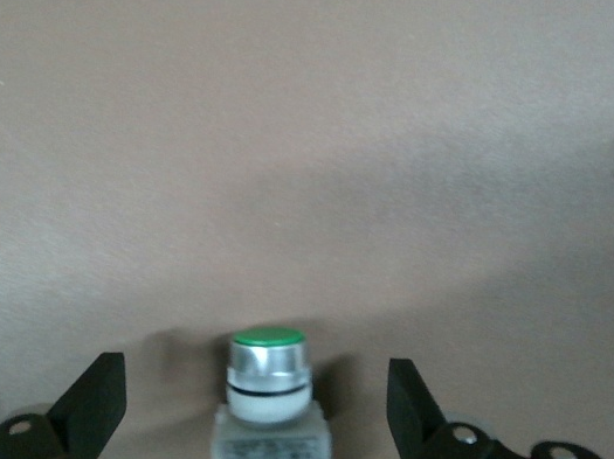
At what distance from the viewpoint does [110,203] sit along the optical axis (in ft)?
0.534

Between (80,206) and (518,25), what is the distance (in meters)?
0.183

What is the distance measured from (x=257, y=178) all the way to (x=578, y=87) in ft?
0.432

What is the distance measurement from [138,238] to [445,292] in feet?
0.382

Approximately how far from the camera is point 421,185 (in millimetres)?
175

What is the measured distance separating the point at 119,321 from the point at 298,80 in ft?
0.367

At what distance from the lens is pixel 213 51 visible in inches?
6.59

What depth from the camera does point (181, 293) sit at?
0.542ft

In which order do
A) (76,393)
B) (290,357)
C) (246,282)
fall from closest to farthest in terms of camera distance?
(76,393) → (290,357) → (246,282)

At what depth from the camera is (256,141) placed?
6.64 inches

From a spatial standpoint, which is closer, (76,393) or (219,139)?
(76,393)

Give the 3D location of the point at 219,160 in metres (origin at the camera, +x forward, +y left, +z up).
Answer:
(0.167, 0.033, 0.026)

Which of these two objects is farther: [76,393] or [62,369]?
[62,369]

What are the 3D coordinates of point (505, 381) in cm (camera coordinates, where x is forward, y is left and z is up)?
(17.7, -7.5, -5.8)

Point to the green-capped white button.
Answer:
[267,391]

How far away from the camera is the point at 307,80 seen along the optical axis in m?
0.171

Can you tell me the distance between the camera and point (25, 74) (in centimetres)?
16.0

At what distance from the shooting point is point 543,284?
0.179 meters
